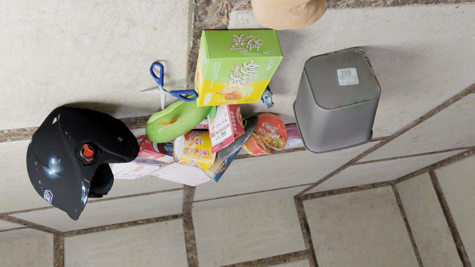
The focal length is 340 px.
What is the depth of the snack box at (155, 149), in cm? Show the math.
Edge pixels: (137, 139), (173, 147)
Physical size parallel to the image plane ≈ 12.8 cm
Apparent size = sqrt((173 - 137)^2 + (147 - 139)^2) = 37 px
Distance = focal length * physical size / apparent size = 340 * 12.8 / 37 = 117.6 cm
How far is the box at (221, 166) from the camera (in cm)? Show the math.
Edge pixels: (242, 146), (214, 181)
Physical size parallel to the image plane ≈ 16.2 cm
Apparent size = sqrt((242 - 214)^2 + (181 - 146)^2) = 45 px
Distance = focal length * physical size / apparent size = 340 * 16.2 / 45 = 122.4 cm
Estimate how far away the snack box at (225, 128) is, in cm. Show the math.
Edge pixels: (219, 105), (226, 146)
Physical size parallel to the image plane ≈ 12.2 cm
Apparent size = sqrt((226 - 219)^2 + (146 - 105)^2) = 42 px
Distance = focal length * physical size / apparent size = 340 * 12.2 / 42 = 98.8 cm
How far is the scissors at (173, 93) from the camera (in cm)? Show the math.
Edge pixels: (151, 64), (195, 99)
Physical size parallel to the image plane ≈ 13.1 cm
Apparent size = sqrt((195 - 151)^2 + (99 - 64)^2) = 56 px
Distance = focal length * physical size / apparent size = 340 * 13.1 / 56 = 79.5 cm
